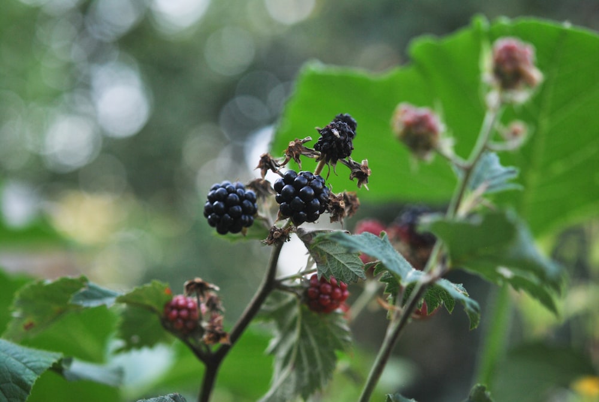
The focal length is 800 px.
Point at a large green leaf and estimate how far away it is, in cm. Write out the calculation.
Location: (499, 253)
Opposite edges: (429, 217), (560, 286)
Size in the image = √((560 - 429)² + (286 - 217)²) = 148 px
Real size ≈ 4.4 cm
Depth = focal length × real size / size in the image = 800 × 4.4 / 148 = 23.8 cm
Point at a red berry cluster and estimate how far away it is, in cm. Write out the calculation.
Location: (326, 294)
Opposite edges: (306, 295), (348, 293)
Size in the image = √((348 - 306)² + (295 - 293)²) = 42 px
Real size ≈ 1.5 cm
Depth = focal length × real size / size in the image = 800 × 1.5 / 42 = 28.6 cm
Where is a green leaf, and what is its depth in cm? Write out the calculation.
Location: (407, 274)
Opposite edges: (323, 234), (479, 317)
Size in the image = √((479 - 323)² + (317 - 234)²) = 177 px
Real size ≈ 5.7 cm
Depth = focal length × real size / size in the image = 800 × 5.7 / 177 = 25.8 cm
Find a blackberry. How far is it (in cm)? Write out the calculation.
Location: (301, 196)
Opposite edges: (275, 181), (324, 210)
Size in the image = √((324 - 275)² + (210 - 181)²) = 57 px
Real size ≈ 1.9 cm
Depth = focal length × real size / size in the image = 800 × 1.9 / 57 = 26.7 cm
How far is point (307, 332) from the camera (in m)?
0.299
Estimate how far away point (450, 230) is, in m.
0.239
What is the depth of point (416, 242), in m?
0.374
